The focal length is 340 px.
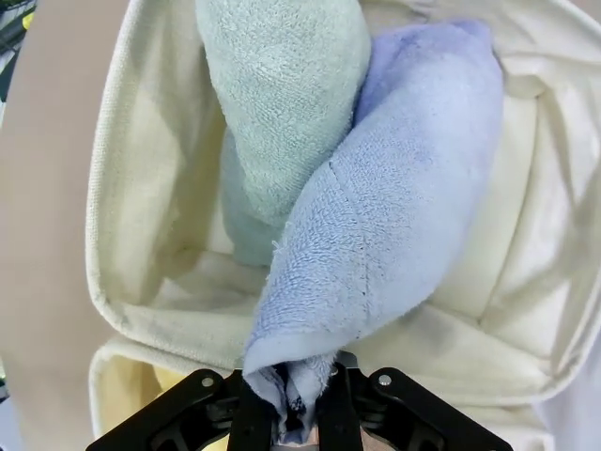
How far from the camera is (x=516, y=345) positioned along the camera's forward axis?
0.184m

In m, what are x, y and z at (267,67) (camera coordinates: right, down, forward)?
(-0.013, -0.063, 0.118)

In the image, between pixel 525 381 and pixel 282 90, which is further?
pixel 525 381

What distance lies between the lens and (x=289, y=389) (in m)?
0.092

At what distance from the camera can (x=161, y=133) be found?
156mm

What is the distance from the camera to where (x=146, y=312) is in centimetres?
14.8

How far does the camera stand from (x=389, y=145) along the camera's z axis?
108mm

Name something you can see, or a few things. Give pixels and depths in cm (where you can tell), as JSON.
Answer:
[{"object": "blue towel", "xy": [404, 226]}, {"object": "sage towel", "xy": [283, 104], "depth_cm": 13.1}]

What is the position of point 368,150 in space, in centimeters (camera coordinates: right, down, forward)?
(2.2, -2.7, 10.7)

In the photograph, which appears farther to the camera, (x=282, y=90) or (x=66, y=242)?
(x=66, y=242)

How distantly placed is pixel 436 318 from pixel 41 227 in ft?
1.215

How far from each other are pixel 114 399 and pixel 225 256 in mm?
133

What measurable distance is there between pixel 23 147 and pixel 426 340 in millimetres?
411

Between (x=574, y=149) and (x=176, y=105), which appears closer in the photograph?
(x=176, y=105)

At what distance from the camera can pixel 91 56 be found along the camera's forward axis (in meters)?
0.249

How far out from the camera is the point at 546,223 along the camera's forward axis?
8.52 inches

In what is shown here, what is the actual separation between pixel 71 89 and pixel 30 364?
345 millimetres

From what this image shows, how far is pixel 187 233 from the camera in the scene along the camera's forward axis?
236 millimetres
